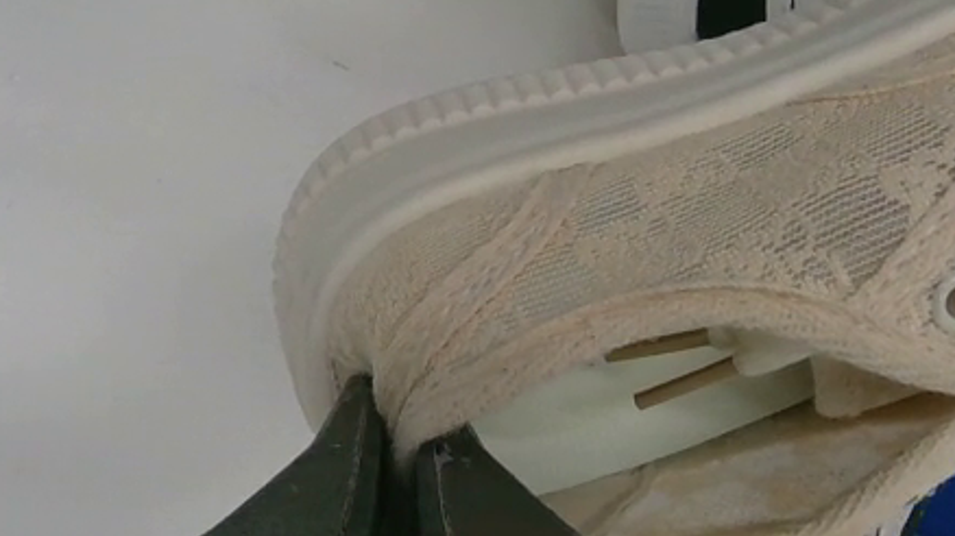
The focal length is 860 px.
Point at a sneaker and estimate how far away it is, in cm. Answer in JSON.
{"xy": [853, 195], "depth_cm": 11.5}
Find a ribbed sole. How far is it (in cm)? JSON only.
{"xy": [448, 147], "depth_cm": 14.8}
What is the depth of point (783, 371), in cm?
13.4
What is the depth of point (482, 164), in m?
0.139
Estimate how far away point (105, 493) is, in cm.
35.2
